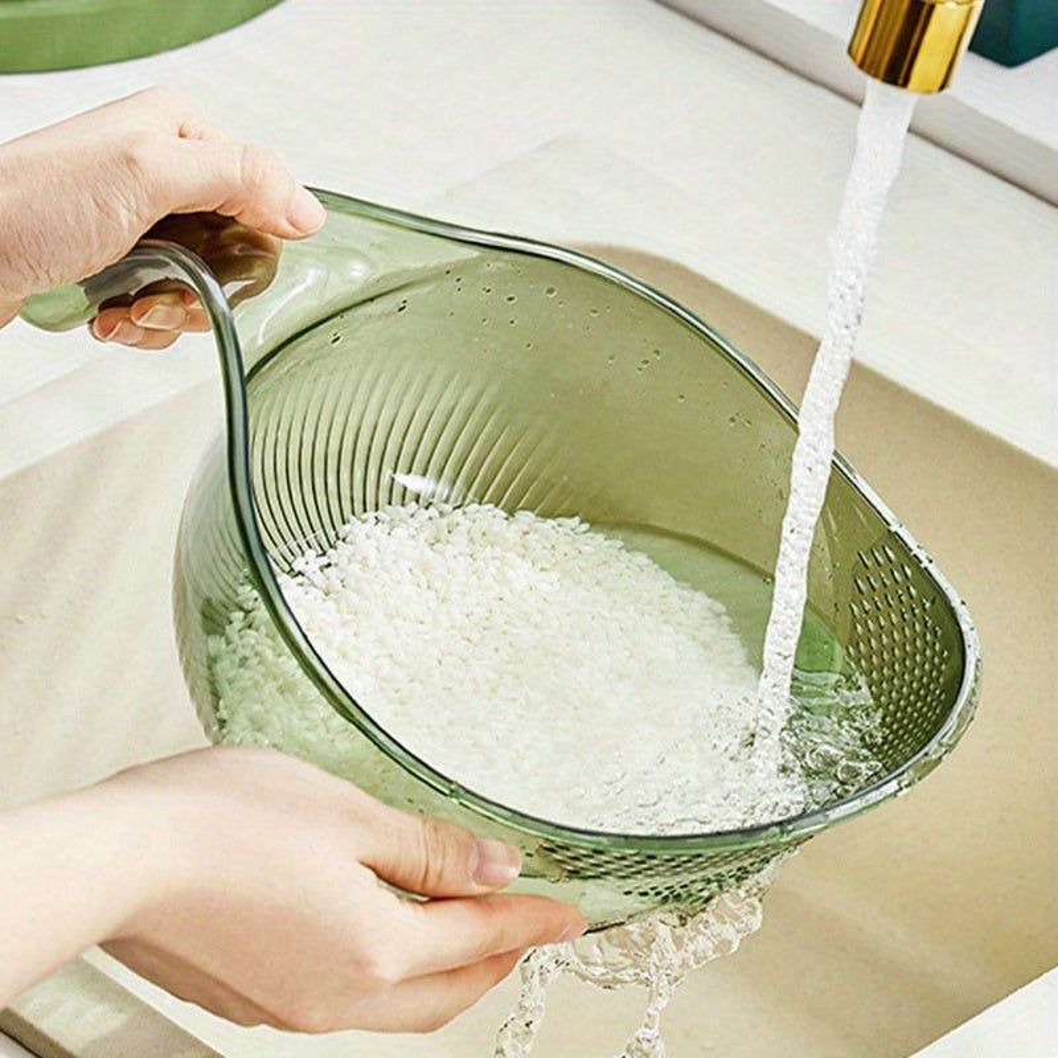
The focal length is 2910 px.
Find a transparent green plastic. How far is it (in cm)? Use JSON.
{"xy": [530, 437], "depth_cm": 83.2}
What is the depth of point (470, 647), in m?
0.764
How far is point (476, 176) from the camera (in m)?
1.018
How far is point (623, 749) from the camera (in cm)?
73.0
